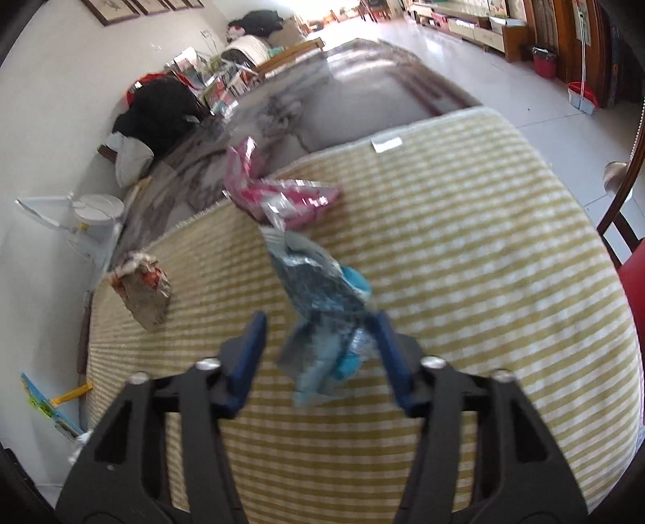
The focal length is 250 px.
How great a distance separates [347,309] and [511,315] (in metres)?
0.086

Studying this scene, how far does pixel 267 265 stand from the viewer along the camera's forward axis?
0.184 metres

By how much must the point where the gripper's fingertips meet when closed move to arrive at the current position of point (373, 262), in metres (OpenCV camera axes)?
(0.030, -0.031, 0.017)

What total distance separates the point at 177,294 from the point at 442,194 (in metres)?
0.255

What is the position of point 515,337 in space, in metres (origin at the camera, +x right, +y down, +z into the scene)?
(0.096, 0.042, 0.089)

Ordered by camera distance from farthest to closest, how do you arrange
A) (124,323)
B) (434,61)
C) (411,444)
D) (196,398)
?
(434,61)
(124,323)
(411,444)
(196,398)

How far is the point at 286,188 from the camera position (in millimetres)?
182

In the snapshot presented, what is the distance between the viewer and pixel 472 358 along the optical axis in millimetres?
96

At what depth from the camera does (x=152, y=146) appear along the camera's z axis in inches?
24.24

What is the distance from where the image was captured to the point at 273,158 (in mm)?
257

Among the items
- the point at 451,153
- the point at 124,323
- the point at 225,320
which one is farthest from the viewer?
the point at 124,323

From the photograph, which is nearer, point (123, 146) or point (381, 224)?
point (381, 224)

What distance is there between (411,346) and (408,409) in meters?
0.027

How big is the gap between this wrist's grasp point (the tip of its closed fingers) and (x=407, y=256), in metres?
0.061

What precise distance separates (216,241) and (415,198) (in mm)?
184

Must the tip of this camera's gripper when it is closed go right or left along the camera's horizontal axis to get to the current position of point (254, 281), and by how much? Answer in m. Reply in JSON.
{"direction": "left", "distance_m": 0.051}

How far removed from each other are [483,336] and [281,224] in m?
0.126

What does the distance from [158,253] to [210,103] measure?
1.016 meters

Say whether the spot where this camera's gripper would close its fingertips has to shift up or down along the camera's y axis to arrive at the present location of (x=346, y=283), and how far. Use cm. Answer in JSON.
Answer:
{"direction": "up", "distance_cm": 2.4}

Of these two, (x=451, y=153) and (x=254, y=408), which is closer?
(x=254, y=408)

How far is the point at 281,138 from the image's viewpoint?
0.272 m

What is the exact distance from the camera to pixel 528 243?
104mm

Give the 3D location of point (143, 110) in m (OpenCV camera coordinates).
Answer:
(-0.594, -0.478, 0.566)

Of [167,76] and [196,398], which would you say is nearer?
[196,398]

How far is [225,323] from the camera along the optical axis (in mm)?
177

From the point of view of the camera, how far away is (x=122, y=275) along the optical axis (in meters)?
0.183

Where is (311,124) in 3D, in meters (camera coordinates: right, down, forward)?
(-0.010, -0.147, 0.258)
